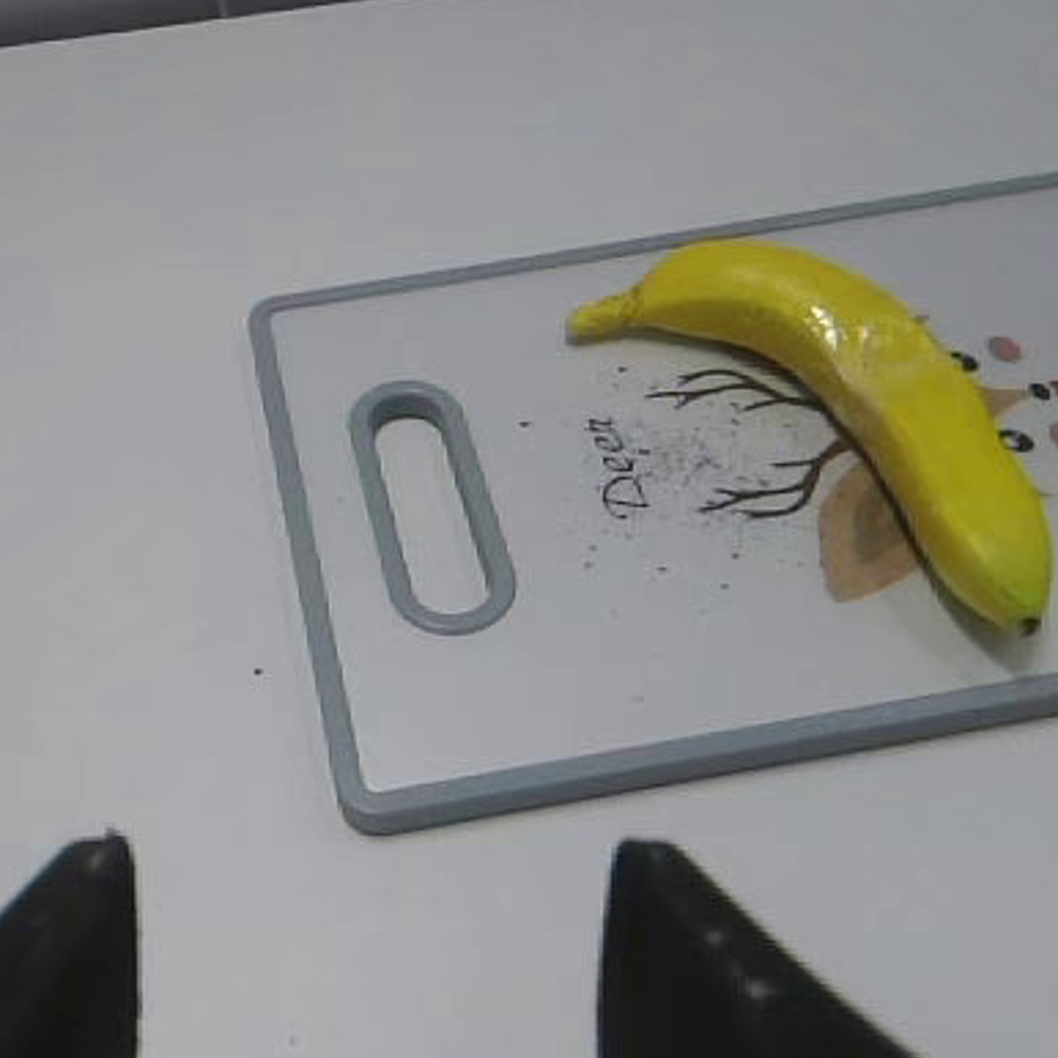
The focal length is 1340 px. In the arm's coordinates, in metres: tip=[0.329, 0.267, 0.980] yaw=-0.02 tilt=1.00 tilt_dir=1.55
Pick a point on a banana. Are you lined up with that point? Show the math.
Banana: pixel (766, 297)
Spot straight below the gripper: below the image
Offset right in the image ≈ 0.137 m
Offset up in the image ≈ 0.305 m
Image right, in the arm's axes = (cos(yaw), sin(yaw)) = (cos(-0.02), sin(-0.02)) = (1.000, -0.020)
Image up, in the arm's axes = (-sin(yaw), cos(yaw)) = (0.020, 1.000)
Move = offset right · image right + offset up · image up = 0.137 · (1.000, -0.020) + 0.305 · (0.020, 1.000) = (0.143, 0.302) m
New position = tip + move = (0.329, 0.267) + (0.143, 0.302) = (0.472, 0.569) m
Distance to move = √(0.143² + 0.302²) = 0.334 m
Lined up (within 0.02 m)? 0.334 ≥ 0.02, so no
